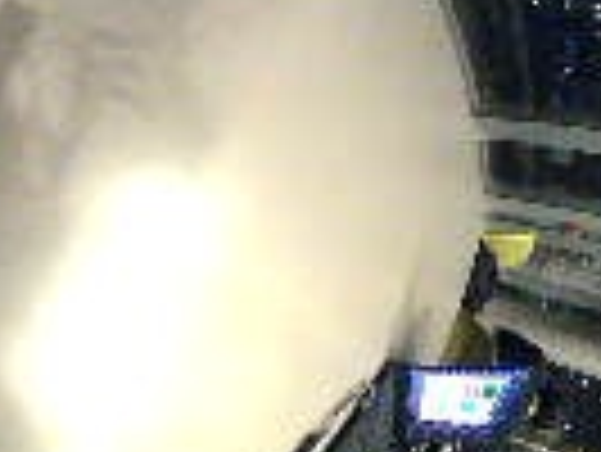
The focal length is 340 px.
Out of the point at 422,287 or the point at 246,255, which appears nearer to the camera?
the point at 246,255

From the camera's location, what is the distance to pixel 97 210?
0.467ft

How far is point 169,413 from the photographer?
20.0 cm

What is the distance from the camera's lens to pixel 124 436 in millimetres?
172

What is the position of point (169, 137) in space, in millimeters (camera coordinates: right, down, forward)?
(-67, -49, 170)

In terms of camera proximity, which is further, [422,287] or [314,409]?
[422,287]

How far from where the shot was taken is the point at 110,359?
15.8cm

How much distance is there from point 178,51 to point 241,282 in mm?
154

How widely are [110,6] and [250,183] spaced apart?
136 millimetres

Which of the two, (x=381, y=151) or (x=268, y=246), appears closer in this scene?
(x=268, y=246)

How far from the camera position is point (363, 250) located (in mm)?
386

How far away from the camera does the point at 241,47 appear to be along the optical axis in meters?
0.203

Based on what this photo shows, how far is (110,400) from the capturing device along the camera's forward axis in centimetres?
16.1

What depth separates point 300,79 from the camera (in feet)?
0.834

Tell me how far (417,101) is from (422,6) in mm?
162

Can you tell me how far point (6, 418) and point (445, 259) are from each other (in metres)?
0.763

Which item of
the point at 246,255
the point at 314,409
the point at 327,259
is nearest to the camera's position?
the point at 246,255

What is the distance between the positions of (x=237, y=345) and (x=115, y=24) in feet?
0.730

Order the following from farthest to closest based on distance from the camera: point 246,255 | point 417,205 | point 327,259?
point 417,205, point 327,259, point 246,255

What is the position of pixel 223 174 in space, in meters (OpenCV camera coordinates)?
(-0.046, -0.032, 0.206)

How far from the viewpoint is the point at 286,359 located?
30.4 cm

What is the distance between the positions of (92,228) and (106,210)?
11 millimetres

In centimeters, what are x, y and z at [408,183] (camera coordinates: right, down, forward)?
(14.6, -5.7, 46.9)
